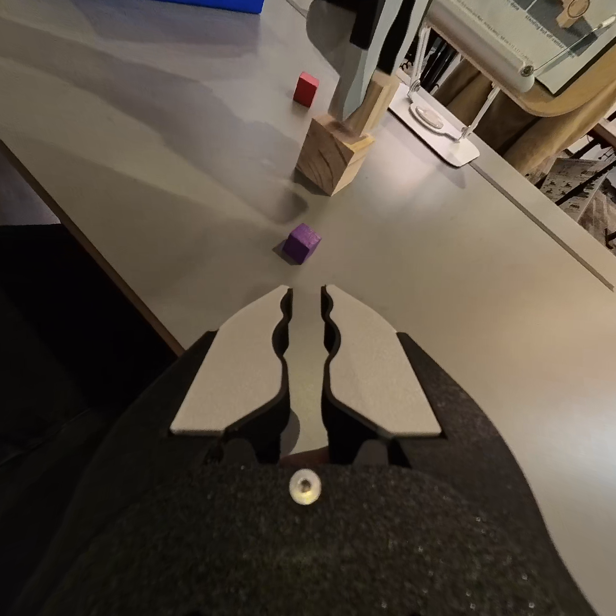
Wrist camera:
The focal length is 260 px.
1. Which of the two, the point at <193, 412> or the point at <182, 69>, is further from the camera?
the point at <182, 69>
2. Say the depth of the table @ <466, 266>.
roughly 0.310 m
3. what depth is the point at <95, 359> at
roughly 0.247 m
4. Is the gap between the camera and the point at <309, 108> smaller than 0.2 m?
no
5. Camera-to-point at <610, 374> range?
roughly 0.314 m
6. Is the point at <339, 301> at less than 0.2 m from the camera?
yes
